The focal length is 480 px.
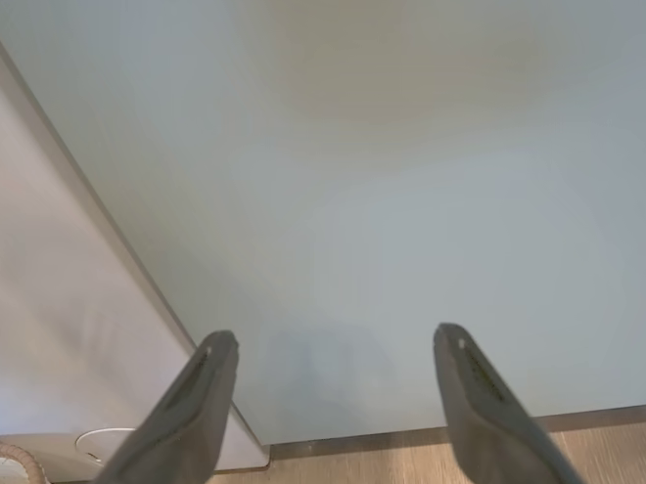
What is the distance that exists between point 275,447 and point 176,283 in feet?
1.018

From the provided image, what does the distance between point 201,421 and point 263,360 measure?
0.262 metres

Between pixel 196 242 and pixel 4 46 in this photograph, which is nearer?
pixel 4 46

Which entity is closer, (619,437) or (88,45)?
(88,45)

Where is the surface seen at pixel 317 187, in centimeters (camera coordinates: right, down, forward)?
(-0.2, -2.5, 23.2)

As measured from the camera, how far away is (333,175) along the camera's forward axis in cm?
22.7

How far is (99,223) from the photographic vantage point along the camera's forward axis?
24.9cm

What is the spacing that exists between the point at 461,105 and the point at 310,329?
0.553 feet

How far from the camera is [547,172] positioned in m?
0.227

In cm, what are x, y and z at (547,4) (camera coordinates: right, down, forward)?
(8.2, -8.7, 17.7)

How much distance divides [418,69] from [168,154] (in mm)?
114

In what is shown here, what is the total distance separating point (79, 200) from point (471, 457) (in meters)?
0.223

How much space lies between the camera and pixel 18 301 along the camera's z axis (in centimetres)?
28.8

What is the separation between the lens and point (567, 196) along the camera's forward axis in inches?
9.34

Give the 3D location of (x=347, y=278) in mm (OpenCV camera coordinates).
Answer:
(15, 22, 276)

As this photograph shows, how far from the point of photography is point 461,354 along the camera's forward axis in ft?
0.283

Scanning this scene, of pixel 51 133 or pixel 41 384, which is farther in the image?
pixel 41 384

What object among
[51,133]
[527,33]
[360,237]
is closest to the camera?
[527,33]

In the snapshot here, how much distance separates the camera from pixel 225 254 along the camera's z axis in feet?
0.860

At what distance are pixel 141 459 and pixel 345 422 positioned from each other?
0.353 meters

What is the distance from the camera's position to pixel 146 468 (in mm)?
67

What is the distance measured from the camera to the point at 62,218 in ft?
0.803

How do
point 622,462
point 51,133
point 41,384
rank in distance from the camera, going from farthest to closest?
1. point 622,462
2. point 41,384
3. point 51,133
